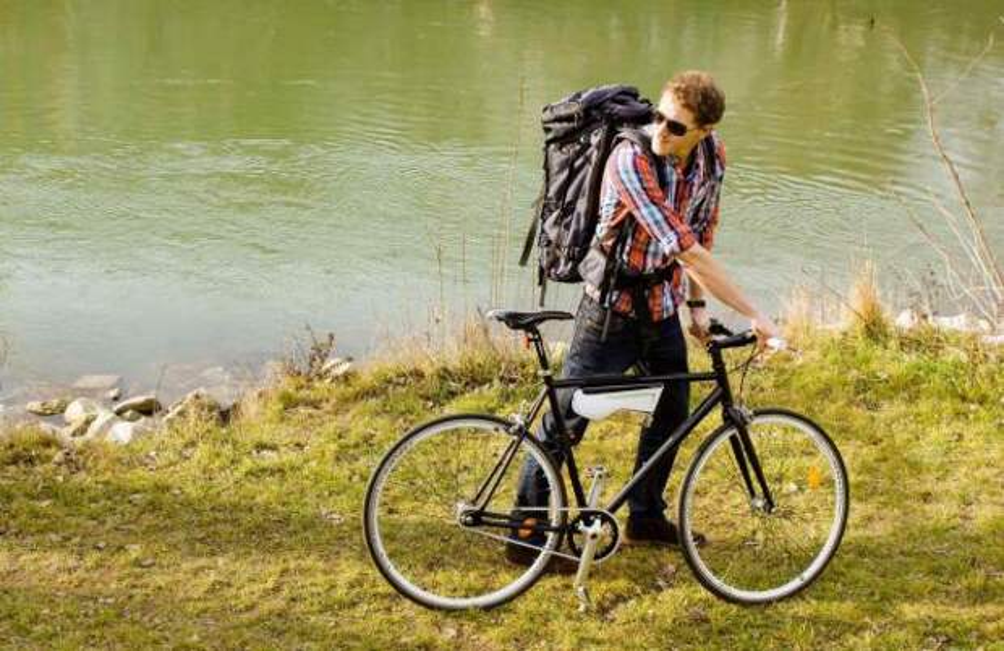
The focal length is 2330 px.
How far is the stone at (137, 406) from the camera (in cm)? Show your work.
Edges: (112, 407), (162, 407)
Actual size ≈ 29.1 cm
Size in the image = 162 - 112 = 50 px
Distance from the camera = focal length × actual size / size in the image = 2330 × 29.1 / 50 = 1356.1 cm
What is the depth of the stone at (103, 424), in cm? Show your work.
Edges: (85, 439), (113, 412)
Actual size ≈ 20.3 cm
Size in the image = √((113 - 85)² + (439 - 412)²) = 39 px
Distance from the camera = focal length × actual size / size in the image = 2330 × 20.3 / 39 = 1212.8 cm
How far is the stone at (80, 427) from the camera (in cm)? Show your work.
Edges: (64, 421), (97, 416)
Actual size ≈ 18.7 cm
Size in the image = √((97 - 64)² + (421 - 416)²) = 33 px
Distance from the camera = focal length × actual size / size in the image = 2330 × 18.7 / 33 = 1320.3 cm
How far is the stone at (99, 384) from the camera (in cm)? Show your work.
Edges: (73, 383), (121, 382)
Actual size ≈ 30.8 cm
Size in the image = √((121 - 73)² + (383 - 382)²) = 48 px
Distance from the camera = focal length × actual size / size in the image = 2330 × 30.8 / 48 = 1495.1 cm
